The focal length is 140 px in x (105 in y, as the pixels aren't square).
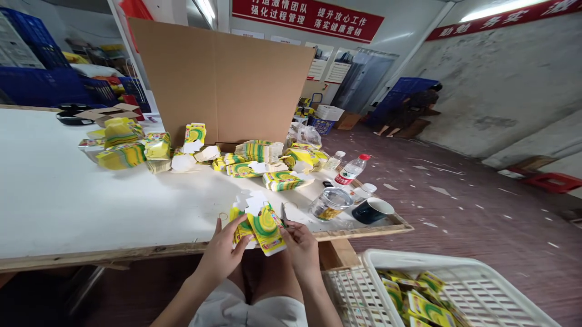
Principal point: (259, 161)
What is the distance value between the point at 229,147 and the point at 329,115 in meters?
2.700

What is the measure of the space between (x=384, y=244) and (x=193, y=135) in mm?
1617

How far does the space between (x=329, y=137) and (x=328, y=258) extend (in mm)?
3247

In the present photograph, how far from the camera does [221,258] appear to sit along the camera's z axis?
0.796 ft

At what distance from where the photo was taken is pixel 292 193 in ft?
1.922

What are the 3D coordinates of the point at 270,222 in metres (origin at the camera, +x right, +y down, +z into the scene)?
(0.026, 0.199, 0.347)

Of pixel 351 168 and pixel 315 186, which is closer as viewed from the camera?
pixel 351 168

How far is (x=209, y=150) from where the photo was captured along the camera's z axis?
60.3cm

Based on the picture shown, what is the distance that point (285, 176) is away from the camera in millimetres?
526

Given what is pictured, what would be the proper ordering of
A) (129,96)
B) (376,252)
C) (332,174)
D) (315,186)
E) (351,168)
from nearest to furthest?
1. (376,252)
2. (351,168)
3. (315,186)
4. (332,174)
5. (129,96)

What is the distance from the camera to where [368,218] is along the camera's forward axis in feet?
1.581

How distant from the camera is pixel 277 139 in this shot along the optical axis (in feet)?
2.485

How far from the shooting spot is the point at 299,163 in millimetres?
619

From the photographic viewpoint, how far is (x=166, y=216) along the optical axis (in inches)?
16.96

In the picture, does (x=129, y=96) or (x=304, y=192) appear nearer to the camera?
(x=304, y=192)

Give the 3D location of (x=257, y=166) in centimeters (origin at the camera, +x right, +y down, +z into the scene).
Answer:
(-0.8, 2.8, 56.2)

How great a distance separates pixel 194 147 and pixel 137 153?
10.38 inches

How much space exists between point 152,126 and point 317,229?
1.264 meters

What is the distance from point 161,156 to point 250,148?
1.109 feet

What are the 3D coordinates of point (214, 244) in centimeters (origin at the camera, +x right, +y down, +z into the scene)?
(-8.4, 20.6, 26.1)

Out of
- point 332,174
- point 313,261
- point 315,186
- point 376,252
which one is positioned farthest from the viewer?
point 332,174

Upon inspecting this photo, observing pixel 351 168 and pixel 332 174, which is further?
pixel 332 174

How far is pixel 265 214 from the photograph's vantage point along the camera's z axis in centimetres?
36.2
